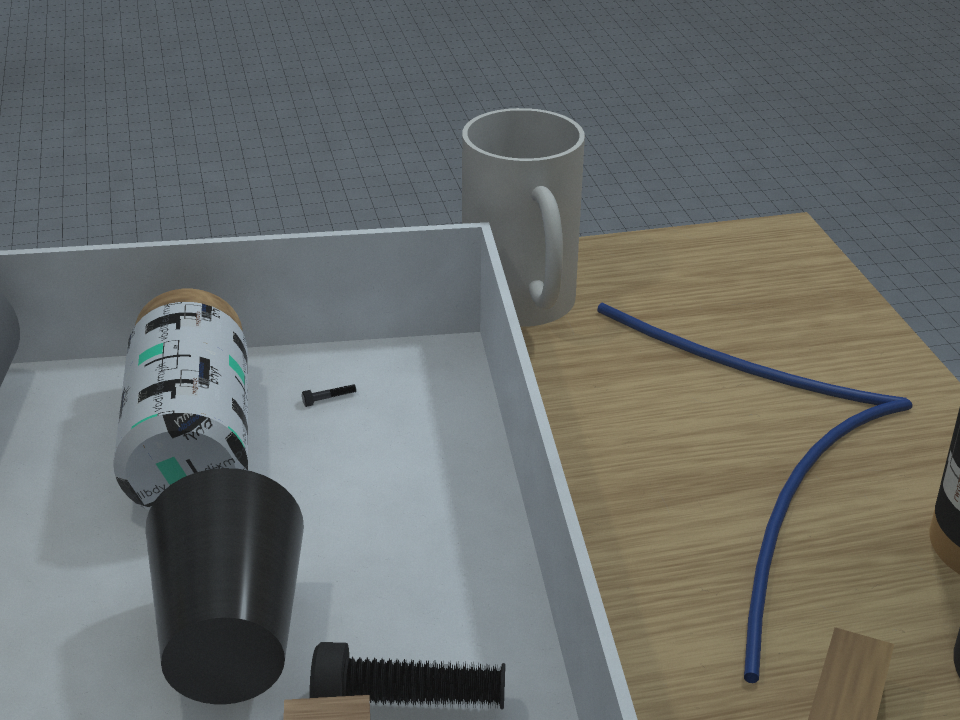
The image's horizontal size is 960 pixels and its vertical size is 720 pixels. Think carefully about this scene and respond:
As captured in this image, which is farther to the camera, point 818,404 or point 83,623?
point 818,404

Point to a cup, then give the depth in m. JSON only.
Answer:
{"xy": [223, 582], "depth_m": 0.580}

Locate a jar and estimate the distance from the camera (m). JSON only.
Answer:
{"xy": [182, 394], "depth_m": 0.686}

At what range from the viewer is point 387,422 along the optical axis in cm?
77.7

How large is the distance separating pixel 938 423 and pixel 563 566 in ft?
0.930

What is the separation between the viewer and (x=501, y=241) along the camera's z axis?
83.3 cm

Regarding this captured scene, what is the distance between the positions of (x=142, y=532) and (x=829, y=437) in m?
0.364

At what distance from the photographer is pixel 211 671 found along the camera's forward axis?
58.2cm

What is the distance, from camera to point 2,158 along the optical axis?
246.8 cm

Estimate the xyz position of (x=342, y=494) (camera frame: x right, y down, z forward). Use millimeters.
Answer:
(-71, 69, 725)

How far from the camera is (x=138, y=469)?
68.2 cm

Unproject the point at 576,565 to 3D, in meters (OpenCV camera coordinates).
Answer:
(0.040, 0.085, 0.582)

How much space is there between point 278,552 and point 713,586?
0.693 feet

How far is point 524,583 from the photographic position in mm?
672

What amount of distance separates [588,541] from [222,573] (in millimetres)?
199

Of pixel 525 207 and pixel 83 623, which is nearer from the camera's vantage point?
pixel 83 623

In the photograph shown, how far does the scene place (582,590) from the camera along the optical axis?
573 millimetres

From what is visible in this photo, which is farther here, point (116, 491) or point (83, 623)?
point (116, 491)

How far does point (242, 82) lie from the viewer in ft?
9.028
